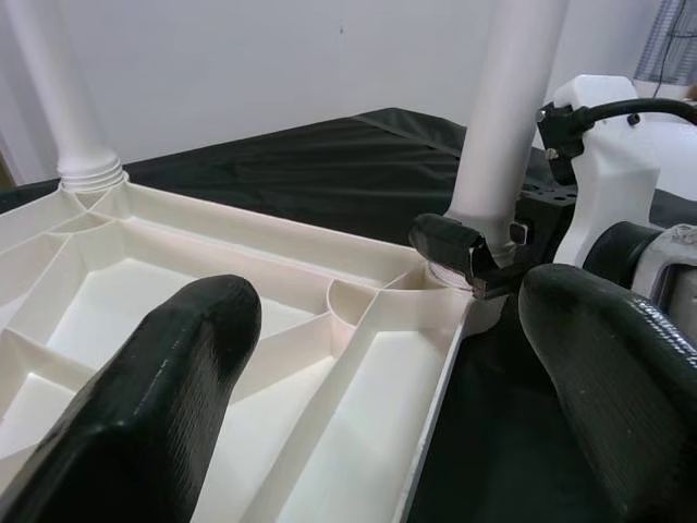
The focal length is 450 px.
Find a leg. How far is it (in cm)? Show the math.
Pixel: (505, 120)
Endpoints: (469, 119), (533, 133)
Size in pixels = sqrt((533 - 469)^2 + (133 - 119)^2) = 66 px
True size: about 3.5 cm
Depth = focal length * true size / size in pixels = 450 * 3.5 / 66 = 23.9 cm
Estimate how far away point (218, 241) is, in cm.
35.8
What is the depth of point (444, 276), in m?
0.28
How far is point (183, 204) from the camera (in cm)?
37.4
